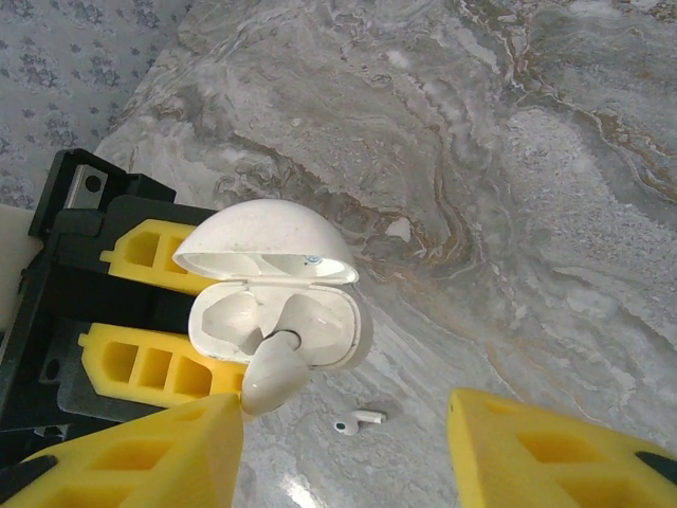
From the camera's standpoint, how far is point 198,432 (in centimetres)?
7.2

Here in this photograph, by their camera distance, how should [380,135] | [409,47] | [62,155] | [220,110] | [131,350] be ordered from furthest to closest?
[220,110] > [409,47] > [380,135] > [62,155] > [131,350]

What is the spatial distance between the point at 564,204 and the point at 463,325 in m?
0.10

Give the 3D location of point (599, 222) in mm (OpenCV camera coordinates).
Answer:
(156, -19, 248)

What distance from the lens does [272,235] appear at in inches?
3.62

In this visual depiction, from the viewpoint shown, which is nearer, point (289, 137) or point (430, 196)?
point (430, 196)

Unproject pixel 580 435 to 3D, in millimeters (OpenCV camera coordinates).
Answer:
(40, 31, 69)

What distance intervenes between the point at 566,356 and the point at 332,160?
241 mm

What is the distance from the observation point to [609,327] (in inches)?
8.86

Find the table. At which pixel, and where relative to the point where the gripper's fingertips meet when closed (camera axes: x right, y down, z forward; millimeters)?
[529,159], offset (130, -101, 191)

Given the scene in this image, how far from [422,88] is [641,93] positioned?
0.16 meters

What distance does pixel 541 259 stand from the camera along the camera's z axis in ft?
0.84

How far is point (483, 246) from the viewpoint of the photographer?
277 mm

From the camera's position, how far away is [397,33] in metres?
0.40

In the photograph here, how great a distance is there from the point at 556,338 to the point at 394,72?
0.27 m

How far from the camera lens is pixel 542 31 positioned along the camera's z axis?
1.047 ft

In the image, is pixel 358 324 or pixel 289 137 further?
pixel 289 137

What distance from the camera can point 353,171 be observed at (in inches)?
13.99
